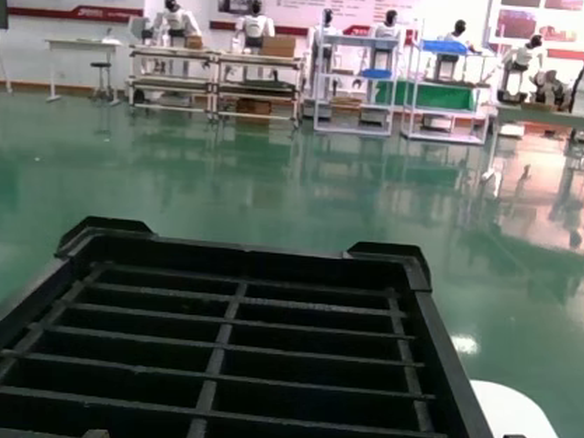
> I want to know how far point (283, 297) is from the camera. [metres]
Maybe 0.51 metres.
> Judging from the image, how far is point (196, 158) from point (94, 260)? [metres]
roughly 3.91 metres
> Along the viewing direction, how far away is point (196, 158)? [metres]
It's roughly 4.36 metres from the lens.
> Point (94, 260) or point (546, 139), which one's closer?
Point (94, 260) is closer to the camera.
> how far behind point (335, 433), depth-wise, is point (385, 31)? [metres]
About 5.56 metres.
> Please tell me the depth of point (83, 24) as seen from the camera. [metres]
6.29 metres from the camera.
> Straight-line distance, point (546, 139) to point (283, 297)? [metres]
About 6.77 metres.
